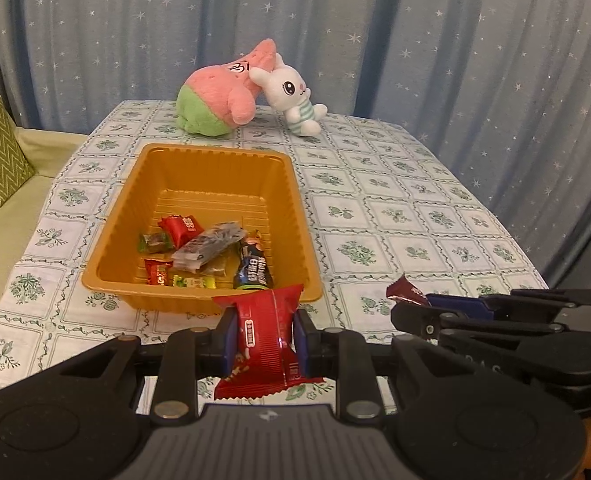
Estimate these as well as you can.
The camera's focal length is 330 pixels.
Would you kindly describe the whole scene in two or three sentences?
A table with a patterned cloth stands in front of curtains, with part of a light-coloured seat and a cushion on the left. On the table are a plastic tray with several wrapped items and a pair of soft toys. In the foreground, black gripper jaws hold a shiny packet, and another gripper is partly visible on the right.
Which sits in front relative to the camera, the bright red packet seen at (265, 332) or the point at (496, 162)?
bright red packet seen at (265, 332)
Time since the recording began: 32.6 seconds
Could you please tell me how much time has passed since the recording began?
32.6 seconds
I'd like the distance from the camera to the point at (442, 313). In mm, please. Just the number.
170
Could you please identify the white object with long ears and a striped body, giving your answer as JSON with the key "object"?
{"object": "plush bunny toy"}
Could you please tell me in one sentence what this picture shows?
A black gripper holds a small wrapped packet over a table where a tray of assorted packets and two plush toys are sitting.
